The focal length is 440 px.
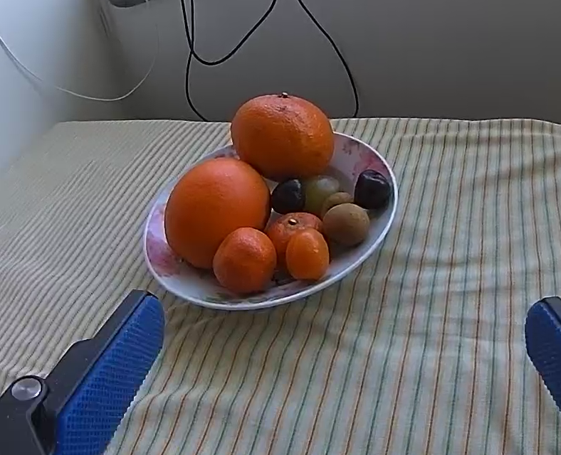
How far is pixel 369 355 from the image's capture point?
0.226 m

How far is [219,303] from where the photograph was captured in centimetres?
24.0

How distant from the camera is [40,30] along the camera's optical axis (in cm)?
56.0

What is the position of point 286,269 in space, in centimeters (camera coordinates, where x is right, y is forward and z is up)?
(0.3, 26.2, -2.5)

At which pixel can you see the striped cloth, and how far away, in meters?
[411, 400], 0.200 meters

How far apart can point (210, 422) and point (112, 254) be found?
182mm

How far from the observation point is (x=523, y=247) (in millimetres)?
249

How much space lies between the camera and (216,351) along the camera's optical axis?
0.252 metres

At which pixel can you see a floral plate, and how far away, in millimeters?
[371,153], 306 millimeters

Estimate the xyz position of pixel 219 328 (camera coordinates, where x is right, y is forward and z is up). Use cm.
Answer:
(-3.8, 26.5, -6.3)

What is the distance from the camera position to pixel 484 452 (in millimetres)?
169

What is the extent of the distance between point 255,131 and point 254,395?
0.165m

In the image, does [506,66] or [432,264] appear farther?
[506,66]

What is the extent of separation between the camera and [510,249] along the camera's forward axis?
25.1 cm

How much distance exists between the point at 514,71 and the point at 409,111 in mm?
160

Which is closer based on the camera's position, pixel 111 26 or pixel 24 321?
pixel 24 321

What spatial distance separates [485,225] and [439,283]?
59 millimetres

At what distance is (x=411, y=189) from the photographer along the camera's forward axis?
316 millimetres

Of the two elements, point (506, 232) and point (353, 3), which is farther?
point (353, 3)
